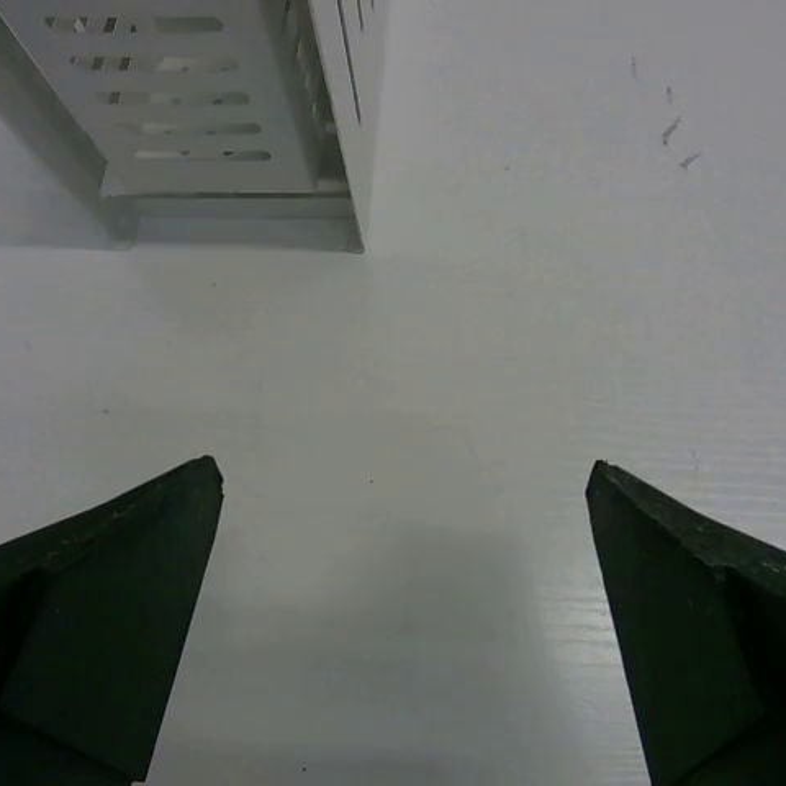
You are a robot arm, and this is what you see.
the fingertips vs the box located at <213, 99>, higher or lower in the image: lower
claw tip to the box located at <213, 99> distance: 13.6 cm
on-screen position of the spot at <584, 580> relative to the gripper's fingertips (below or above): below
